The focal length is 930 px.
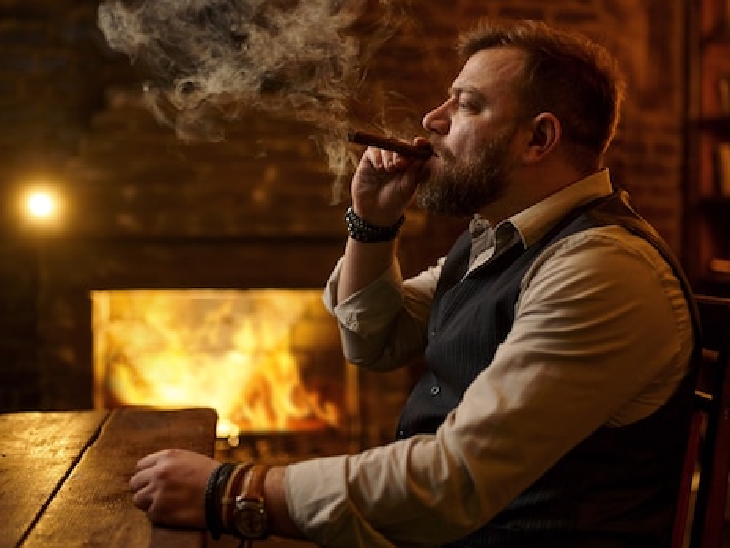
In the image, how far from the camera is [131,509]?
1.26 metres

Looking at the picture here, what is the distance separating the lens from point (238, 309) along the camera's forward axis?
4129 millimetres

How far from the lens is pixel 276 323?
13.6ft

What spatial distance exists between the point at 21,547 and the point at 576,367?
71cm

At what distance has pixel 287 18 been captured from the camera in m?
4.02

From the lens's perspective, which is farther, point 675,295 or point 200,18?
point 200,18

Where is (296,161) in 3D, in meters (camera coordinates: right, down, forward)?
(-0.28, -0.46, 3.84)

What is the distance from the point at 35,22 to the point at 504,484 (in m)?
3.43

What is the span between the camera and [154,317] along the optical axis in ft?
13.5

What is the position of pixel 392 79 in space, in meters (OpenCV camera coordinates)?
(0.12, -0.83, 3.98)

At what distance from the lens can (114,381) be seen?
4102 millimetres

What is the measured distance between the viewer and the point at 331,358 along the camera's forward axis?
13.5 ft

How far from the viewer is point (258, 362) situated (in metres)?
4.16

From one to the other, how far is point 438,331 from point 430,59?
2.65 meters

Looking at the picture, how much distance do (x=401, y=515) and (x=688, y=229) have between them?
12.1 feet

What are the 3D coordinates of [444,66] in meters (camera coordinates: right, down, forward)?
(0.34, -0.90, 4.02)

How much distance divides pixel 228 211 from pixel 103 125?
2.03 ft

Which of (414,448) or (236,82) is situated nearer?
(414,448)

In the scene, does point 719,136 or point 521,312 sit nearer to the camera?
point 521,312

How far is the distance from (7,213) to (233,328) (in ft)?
3.45

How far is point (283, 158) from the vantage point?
384cm
